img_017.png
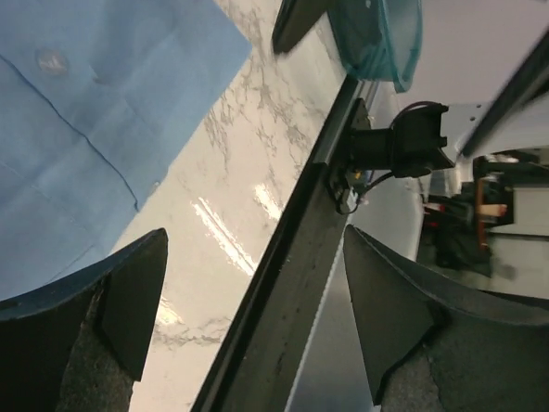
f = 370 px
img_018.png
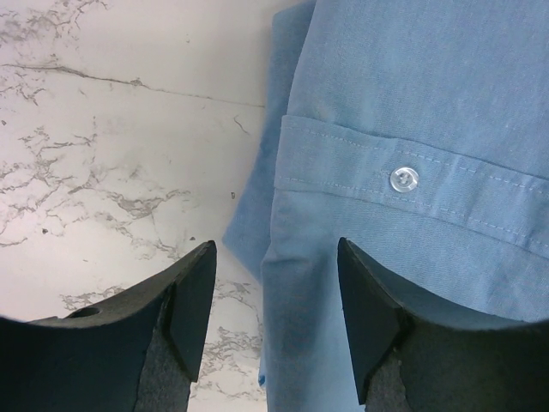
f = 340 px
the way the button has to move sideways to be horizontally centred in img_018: left.
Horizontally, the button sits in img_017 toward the left.
